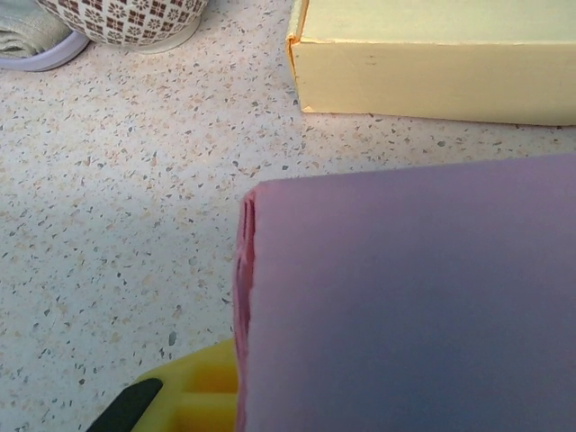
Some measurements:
Compute the left/right, up/down and forward/back components of the move to the pale yellow box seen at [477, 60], in the hand frame.
A) right 7.2cm, down 6.5cm, forward 8.3cm B) left 7.2cm, up 6.5cm, forward 8.3cm C) left 7.2cm, down 6.5cm, forward 8.3cm D) right 7.2cm, up 6.5cm, forward 8.3cm
Answer:
D) right 7.2cm, up 6.5cm, forward 8.3cm
